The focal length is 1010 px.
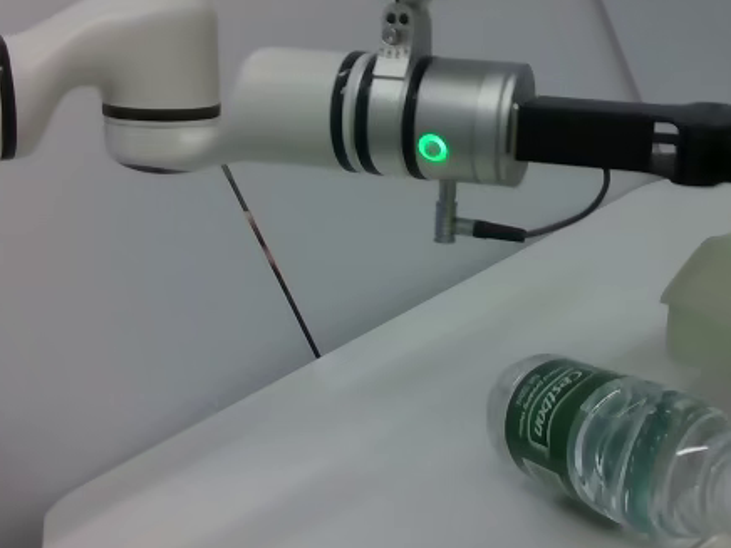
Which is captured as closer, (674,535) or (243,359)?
(674,535)

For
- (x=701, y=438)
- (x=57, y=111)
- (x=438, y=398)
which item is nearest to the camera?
(x=701, y=438)

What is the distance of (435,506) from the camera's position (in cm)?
52.1

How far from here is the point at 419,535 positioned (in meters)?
0.500

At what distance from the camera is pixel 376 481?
0.580 meters

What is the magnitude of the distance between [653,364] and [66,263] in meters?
0.460

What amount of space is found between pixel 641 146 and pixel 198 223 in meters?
0.485

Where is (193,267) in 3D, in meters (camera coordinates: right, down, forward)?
(-0.138, -0.006, 0.834)

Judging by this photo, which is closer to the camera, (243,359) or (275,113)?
(275,113)

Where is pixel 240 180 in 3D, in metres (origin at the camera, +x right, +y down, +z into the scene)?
(-0.102, -0.077, 0.842)

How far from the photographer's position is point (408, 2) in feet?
1.451

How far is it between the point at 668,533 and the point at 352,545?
18.4 cm

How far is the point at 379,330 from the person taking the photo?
2.800 ft

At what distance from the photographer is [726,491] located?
352mm

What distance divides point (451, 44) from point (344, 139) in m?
0.441

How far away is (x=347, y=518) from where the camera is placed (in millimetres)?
553

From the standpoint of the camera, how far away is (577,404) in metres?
0.424

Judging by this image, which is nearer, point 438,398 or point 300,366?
point 438,398

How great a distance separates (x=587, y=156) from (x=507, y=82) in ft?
0.156

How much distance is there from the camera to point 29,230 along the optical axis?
0.790m

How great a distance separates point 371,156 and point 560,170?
480 mm

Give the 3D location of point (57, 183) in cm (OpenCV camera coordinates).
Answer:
(-23.2, -6.9, 79.4)

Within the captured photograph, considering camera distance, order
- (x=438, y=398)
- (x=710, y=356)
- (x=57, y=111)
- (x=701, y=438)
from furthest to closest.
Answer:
(x=57, y=111) > (x=438, y=398) > (x=710, y=356) > (x=701, y=438)
